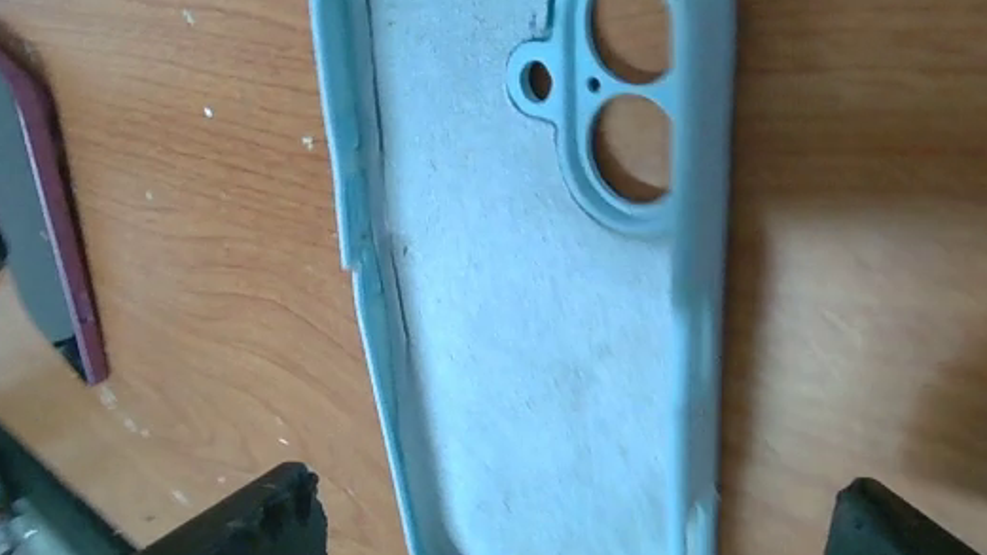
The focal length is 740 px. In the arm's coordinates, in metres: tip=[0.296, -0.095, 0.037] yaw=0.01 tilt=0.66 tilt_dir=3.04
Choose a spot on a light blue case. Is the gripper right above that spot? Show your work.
Light blue case: at (538, 307)
Going straight down, the gripper lands at: (667, 418)
Offset right in the image ≈ -0.030 m
Offset up in the image ≈ 0.006 m
Image right, in the arm's axes = (cos(yaw), sin(yaw)) = (cos(0.01), sin(0.01)) = (1.000, 0.010)
Image up, in the arm's axes = (-sin(yaw), cos(yaw)) = (-0.010, 1.000)
Move = offset right × image right + offset up × image up = -0.030 × (1.000, 0.010) + 0.006 × (-0.010, 1.000) = (-0.030, 0.006) m
Goal = tip + move = (0.296, -0.095) + (-0.030, 0.006) = (0.266, -0.089) m
Length of the move = √((-0.030)² + 0.006²) = 0.031 m
Lined up (within 0.02 m)? 0.031 ≥ 0.02, so no
